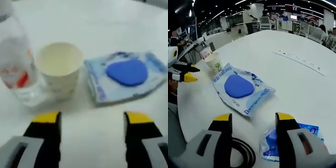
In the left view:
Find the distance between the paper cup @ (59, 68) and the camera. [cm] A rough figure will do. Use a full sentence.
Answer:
From the lens, the paper cup @ (59, 68) is about 15cm away.
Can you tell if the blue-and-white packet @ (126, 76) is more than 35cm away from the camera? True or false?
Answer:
False
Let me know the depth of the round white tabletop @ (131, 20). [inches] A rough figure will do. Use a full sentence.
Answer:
The round white tabletop @ (131, 20) appears at a camera distance of 18in.
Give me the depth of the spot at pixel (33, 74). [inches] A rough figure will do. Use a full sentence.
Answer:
The estimated depth of the spot at pixel (33, 74) from the camera is 5in.
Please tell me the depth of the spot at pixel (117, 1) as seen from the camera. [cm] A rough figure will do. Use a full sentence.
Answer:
From the viewpoint of this photo, the spot at pixel (117, 1) is 70cm away.
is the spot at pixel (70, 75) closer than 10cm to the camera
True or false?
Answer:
False
